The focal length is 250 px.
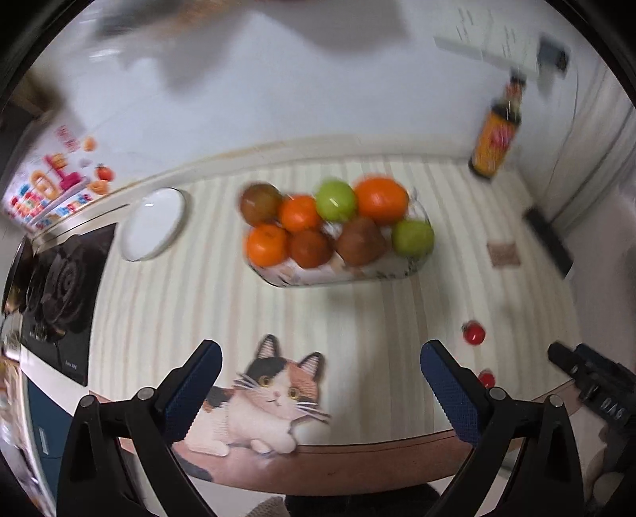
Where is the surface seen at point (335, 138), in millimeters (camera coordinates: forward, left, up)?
(412, -29, 248)

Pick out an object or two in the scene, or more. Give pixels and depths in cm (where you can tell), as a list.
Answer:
- dark bottle [495, 137]: 30.6 cm
- striped counter [159, 302]: 35.2 cm
- fruit bowl [342, 275]: 33.4 cm
- white plate [153, 224]: 41.9 cm
- black stove [60, 294]

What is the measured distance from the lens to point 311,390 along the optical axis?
28.4 cm

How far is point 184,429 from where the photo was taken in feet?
0.210

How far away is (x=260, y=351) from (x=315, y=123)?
1.263ft

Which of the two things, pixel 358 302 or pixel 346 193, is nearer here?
pixel 346 193

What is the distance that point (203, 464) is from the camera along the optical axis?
0.786 feet

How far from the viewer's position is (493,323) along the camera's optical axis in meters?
0.291

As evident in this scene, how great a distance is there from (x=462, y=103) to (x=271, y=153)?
0.379 m

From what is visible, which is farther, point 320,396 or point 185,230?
point 185,230

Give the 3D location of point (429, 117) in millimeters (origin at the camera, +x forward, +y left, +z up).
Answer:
(354, -203, 283)

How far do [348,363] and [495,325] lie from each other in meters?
0.230

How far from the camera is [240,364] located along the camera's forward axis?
30.4 centimetres

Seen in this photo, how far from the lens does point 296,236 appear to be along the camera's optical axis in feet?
1.026

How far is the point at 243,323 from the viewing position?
32.8cm

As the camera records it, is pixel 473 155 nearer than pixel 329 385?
No

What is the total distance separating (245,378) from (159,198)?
1.353 ft

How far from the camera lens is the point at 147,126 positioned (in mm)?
316
